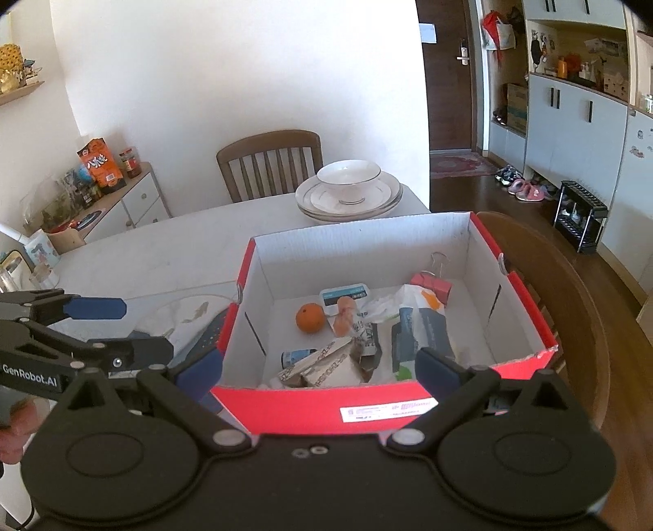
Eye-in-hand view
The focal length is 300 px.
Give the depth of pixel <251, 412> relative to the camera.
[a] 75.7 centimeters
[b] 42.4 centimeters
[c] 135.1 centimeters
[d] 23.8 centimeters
[d]

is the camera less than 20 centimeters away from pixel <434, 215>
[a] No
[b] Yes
[a]

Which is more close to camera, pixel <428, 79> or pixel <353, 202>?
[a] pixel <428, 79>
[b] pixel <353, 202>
[b]

